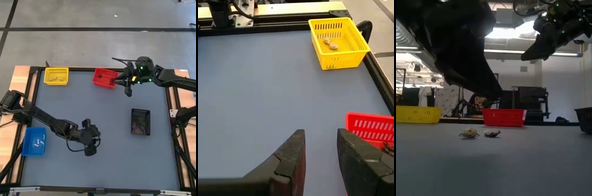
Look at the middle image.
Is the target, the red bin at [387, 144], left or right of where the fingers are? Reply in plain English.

Aligning the TCP with the red bin at [387, 144] requires a shift to the right.

